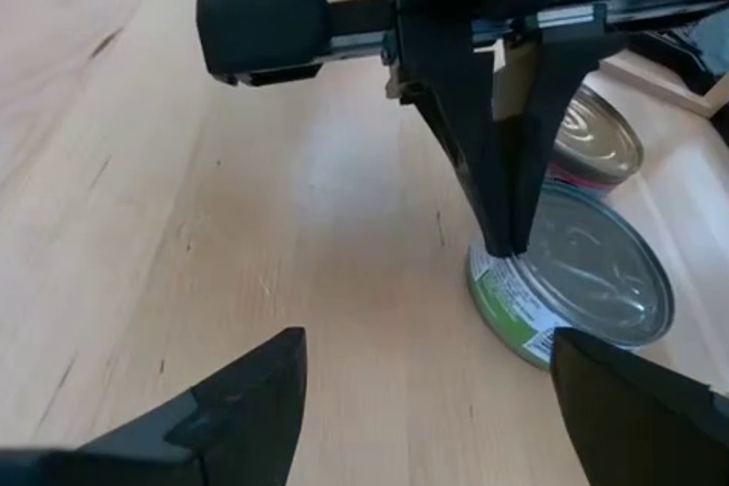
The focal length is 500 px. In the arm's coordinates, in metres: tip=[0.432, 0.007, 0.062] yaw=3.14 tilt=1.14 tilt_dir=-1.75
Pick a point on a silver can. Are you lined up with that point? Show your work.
Silver can: pixel (577, 292)
Where the gripper would land, going straight down: (344, 460)
Error right in the image ≈ 0.082 m
Error up in the image ≈ 0.066 m
Image right, in the arm's axes = (cos(yaw), sin(yaw)) = (cos(3.14), sin(3.14)) = (-1.000, 0.002)
Image up, in the arm's axes = (-sin(yaw), cos(yaw)) = (-0.002, -1.000)
Move = error right × image right + error up × image up = 0.082 × (-1.000, 0.002) + 0.066 × (-0.002, -1.000) = (-0.082, -0.066) m
New position = tip + move = (0.432, 0.007) + (-0.082, -0.066) = (0.350, -0.059) m
Length of the move = √((-0.082)² + (-0.066)²) = 0.105 m
Lined up (within 0.02 m)? 0.105 ≥ 0.02, so no
